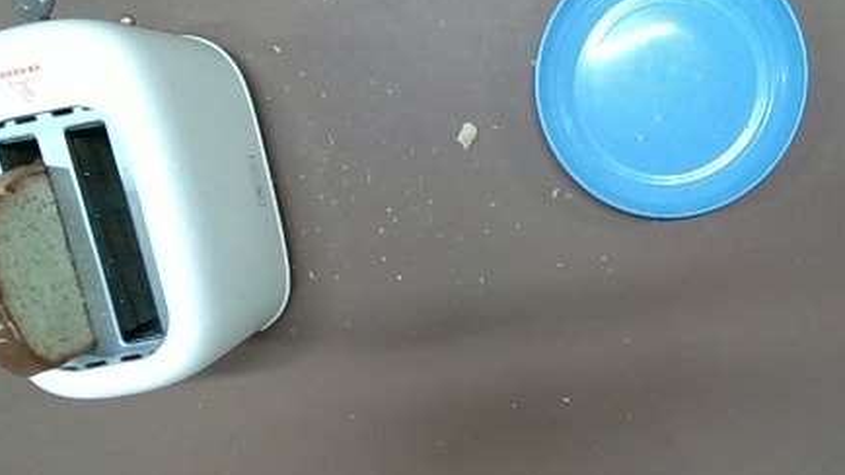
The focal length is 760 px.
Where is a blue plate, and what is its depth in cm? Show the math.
Position in the image: (672, 61)
Endpoints: (536, 78), (807, 78)
Size in the image = 807 - 536 = 271 px
Actual size ~ 19.8 cm
Distance from the camera = focal length * actual size / size in the image = 760 * 19.8 / 271 = 55.5 cm
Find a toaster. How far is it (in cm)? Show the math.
Position in the image: (135, 115)
Endpoints: (69, 19), (169, 384)
Size in the image = sqrt((169 - 69)**2 + (384 - 19)**2) = 378 px
Actual size ~ 21.6 cm
Distance from the camera = focal length * actual size / size in the image = 760 * 21.6 / 378 = 43.4 cm
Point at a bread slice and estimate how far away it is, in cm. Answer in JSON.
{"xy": [6, 246], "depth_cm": 38.3}
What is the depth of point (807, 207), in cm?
58.7
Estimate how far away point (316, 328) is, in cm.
61.0
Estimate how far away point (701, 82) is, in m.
0.565
